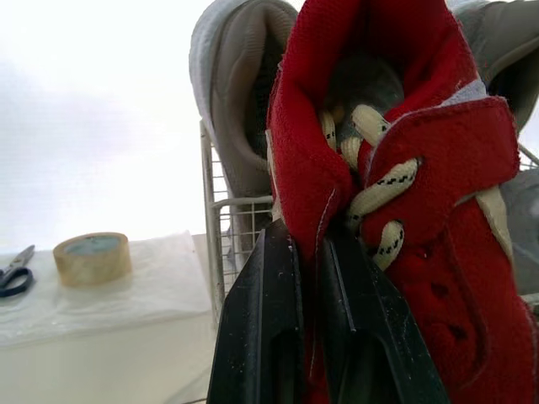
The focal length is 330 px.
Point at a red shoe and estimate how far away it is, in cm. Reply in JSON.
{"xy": [429, 208], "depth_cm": 8.0}
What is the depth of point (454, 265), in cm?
8.4
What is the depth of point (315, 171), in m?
0.077
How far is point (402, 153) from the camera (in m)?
0.079
